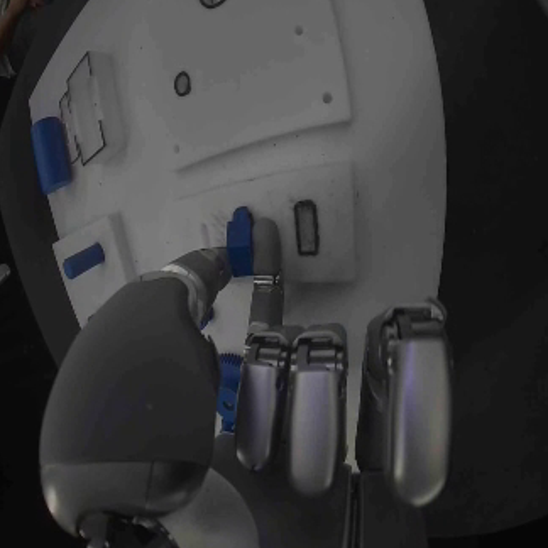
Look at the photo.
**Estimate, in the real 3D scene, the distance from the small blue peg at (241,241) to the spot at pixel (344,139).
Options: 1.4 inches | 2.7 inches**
2.7 inches

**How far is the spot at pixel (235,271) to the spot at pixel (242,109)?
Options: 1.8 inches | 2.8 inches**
2.8 inches

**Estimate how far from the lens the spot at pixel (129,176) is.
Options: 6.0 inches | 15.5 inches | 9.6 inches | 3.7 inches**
6.0 inches

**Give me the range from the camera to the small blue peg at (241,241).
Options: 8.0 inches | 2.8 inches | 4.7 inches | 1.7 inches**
4.7 inches

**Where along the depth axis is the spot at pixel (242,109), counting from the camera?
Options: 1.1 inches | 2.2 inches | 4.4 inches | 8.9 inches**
4.4 inches

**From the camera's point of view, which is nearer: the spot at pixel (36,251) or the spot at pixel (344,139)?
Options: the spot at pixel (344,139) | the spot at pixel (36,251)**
the spot at pixel (344,139)

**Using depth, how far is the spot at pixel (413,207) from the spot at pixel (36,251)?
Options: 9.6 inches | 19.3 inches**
19.3 inches

